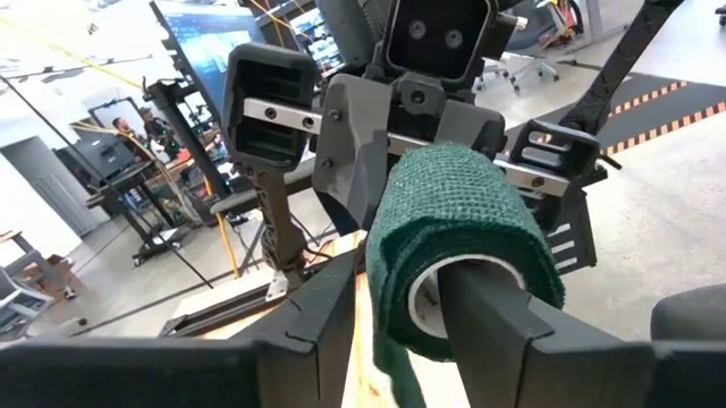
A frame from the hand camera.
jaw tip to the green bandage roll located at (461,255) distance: 2.4 centimetres
